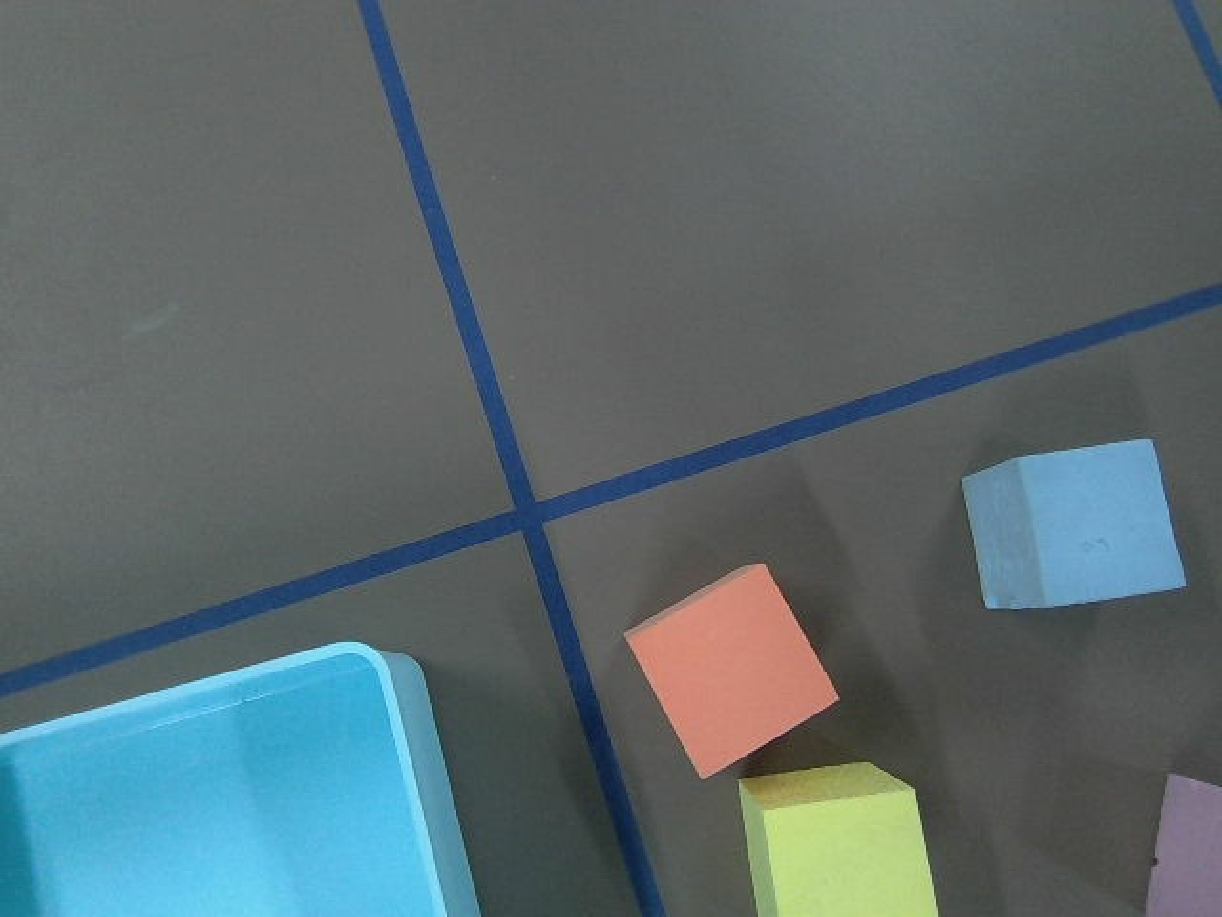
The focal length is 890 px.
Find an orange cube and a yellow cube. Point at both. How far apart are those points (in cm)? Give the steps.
Orange cube: at (732, 669), depth ≈ 34.4 cm
Yellow cube: at (835, 841), depth ≈ 33.2 cm
Difference across the image ≈ 7.2 cm
Depth difference = 34.4 - 33.2 = 1.2 cm
Total distance = √(difference across the image² + depth difference²) = √(7.2² + 1.2²) = 7.3 cm
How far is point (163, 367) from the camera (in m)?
0.414
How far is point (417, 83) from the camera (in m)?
0.437
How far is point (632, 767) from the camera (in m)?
0.394
